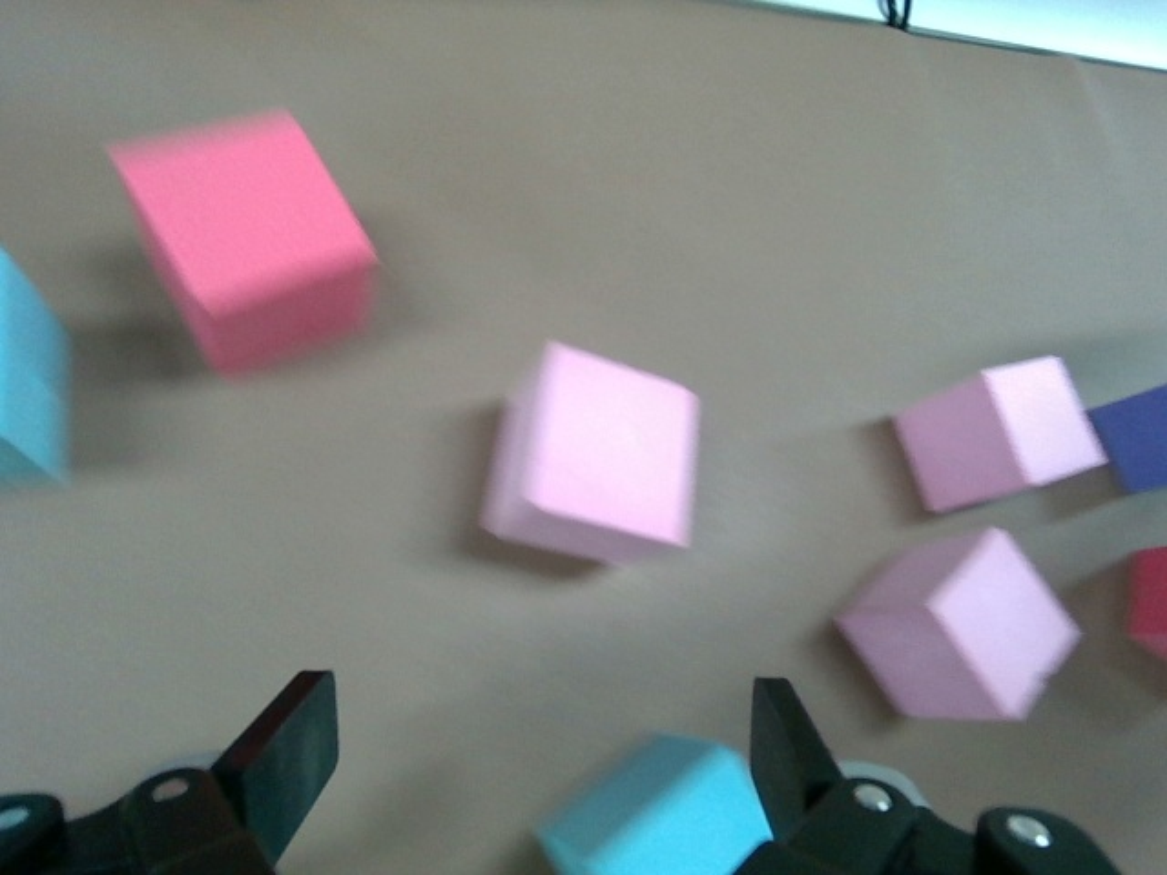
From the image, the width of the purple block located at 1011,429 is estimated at 59 millimeters.
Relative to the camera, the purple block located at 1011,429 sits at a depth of 339 millimeters.
